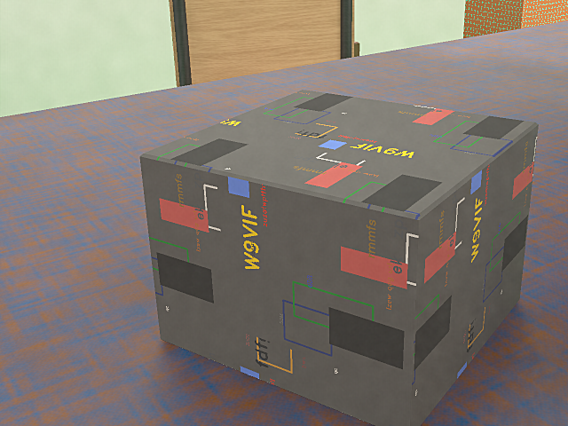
If you stretched a string from the box seen at x=342, y=246 straight to the surface at x=150, y=287, how long would it be?
1. 4.4 cm
2. 6.8 cm
3. 10.7 cm
4. 2.8 cm
3.

Please verify whether the lens is less than 33 cm from the box seen at x=342, y=246.
1. No
2. Yes
2.

At what distance from the camera does the surface at x=177, y=134 appear?
1. 43.0 cm
2. 21.9 cm
3. 30.7 cm
4. 15.6 cm
1.

